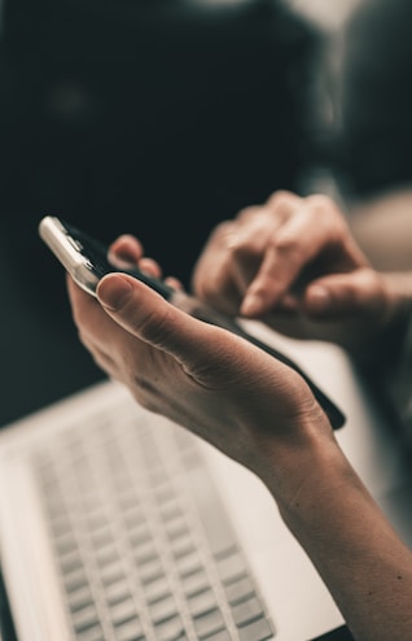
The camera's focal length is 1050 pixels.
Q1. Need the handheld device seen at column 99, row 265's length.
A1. 5.7 inches.

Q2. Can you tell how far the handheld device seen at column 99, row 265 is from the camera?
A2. 16.9 inches.

